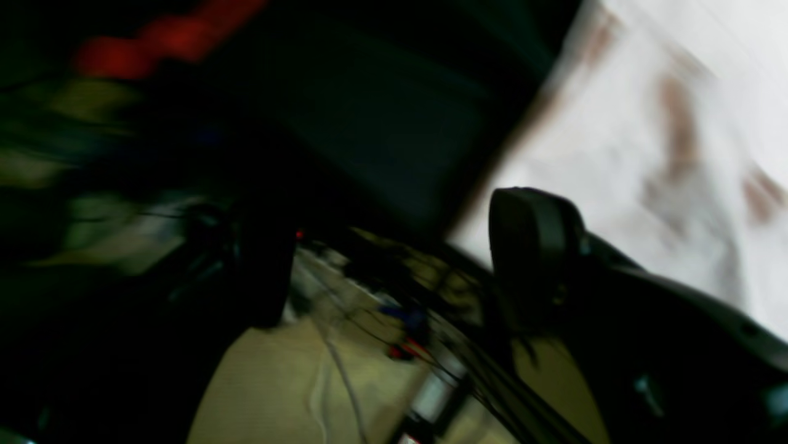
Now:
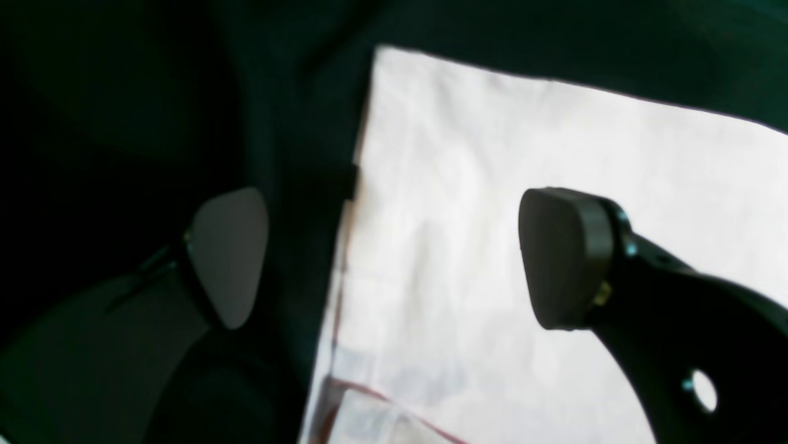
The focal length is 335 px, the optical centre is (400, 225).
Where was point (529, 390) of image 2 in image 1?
[735, 96]
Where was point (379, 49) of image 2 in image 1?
out of view
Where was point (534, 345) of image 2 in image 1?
[750, 63]
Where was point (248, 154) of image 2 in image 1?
out of view
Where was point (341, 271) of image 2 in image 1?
out of view
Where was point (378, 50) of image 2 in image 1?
out of view
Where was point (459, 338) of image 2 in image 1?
[700, 31]
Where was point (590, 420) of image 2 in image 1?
[769, 140]
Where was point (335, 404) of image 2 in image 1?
[585, 37]
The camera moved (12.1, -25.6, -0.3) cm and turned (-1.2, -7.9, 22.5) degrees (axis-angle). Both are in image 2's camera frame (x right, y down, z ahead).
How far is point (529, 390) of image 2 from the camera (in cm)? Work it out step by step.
Match in image 1: (735, 96)
Lens distortion: small
Without the rotation = (735, 96) rotated by (1.2, 7.9, -22.5) degrees = (752, -82)
Disparity in y = -82 − 390 = -472 px
Pixels from centre = -82 − 225 = -307 px
Depth = (focal length × move down − pixels from centre × move ahead) ÷ disparity = (335 × (-25.6) − (-307) × (-0.3)) ÷ (-472) = (-8576 − 92.1) ÷ (-472) = -8668.1 ÷ (-472) = 18.4 cm
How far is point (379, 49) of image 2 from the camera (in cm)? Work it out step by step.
Match in image 1: out of view, so can't triangulate
Depth ≈ 18.7 cm
